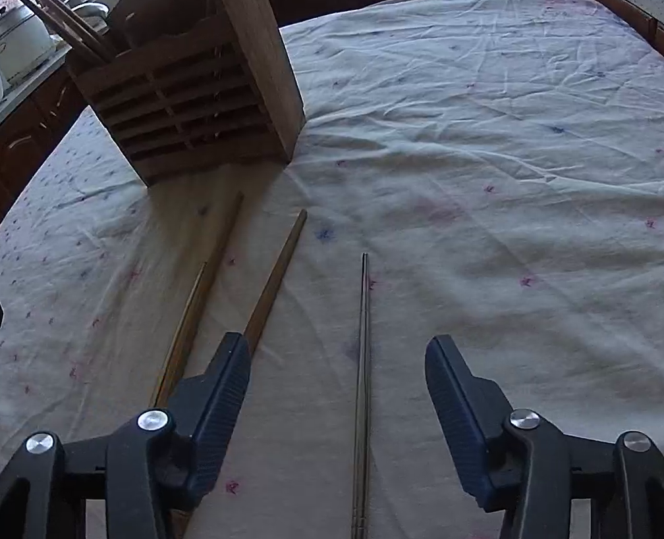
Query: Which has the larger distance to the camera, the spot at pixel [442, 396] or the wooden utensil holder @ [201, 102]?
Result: The wooden utensil holder @ [201, 102]
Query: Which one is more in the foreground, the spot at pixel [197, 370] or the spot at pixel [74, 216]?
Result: The spot at pixel [197, 370]
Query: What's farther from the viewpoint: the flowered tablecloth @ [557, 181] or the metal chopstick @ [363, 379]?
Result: The flowered tablecloth
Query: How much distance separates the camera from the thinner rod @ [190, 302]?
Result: About 217 mm
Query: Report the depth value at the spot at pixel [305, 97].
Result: About 333 mm
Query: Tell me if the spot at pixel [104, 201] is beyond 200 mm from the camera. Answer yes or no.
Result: Yes
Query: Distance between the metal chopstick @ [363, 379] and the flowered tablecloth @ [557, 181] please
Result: About 151 mm
